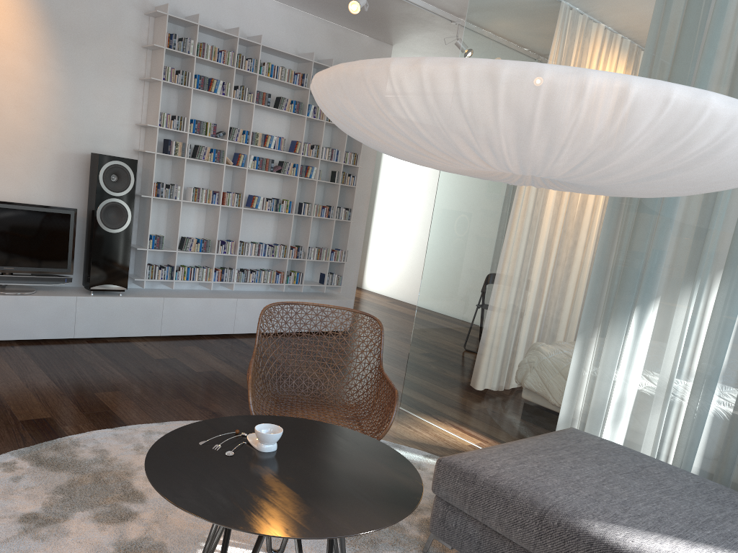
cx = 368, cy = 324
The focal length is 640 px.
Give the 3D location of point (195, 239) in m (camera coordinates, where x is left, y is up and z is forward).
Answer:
(1.39, 0.68, 5.13)

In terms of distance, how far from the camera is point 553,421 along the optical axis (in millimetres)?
3346

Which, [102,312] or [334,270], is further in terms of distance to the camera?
[334,270]

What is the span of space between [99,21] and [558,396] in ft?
13.1

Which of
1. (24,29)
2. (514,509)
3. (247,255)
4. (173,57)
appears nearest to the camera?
(514,509)

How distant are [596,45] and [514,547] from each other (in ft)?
7.96

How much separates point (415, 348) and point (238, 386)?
1.17 metres

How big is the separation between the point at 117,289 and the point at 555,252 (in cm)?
314

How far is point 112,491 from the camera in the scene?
2574 mm

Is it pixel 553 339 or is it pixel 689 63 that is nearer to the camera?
pixel 689 63

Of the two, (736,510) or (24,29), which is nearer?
(736,510)

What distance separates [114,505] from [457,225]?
240cm

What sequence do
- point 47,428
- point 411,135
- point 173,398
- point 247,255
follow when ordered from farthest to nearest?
point 247,255 → point 173,398 → point 47,428 → point 411,135

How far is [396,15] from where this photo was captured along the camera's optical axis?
5.18 metres

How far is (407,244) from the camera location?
8751mm

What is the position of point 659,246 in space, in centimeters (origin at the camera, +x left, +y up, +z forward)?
(-133, 36, 292)

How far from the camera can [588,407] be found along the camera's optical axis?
319 centimetres

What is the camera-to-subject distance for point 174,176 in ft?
16.5

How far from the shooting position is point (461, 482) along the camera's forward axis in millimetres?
2318

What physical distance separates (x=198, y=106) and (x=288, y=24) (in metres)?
1.11

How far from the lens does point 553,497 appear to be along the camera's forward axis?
2144 mm

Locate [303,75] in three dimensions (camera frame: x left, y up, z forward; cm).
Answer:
(55, 211, 540)

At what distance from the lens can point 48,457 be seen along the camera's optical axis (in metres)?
2.77
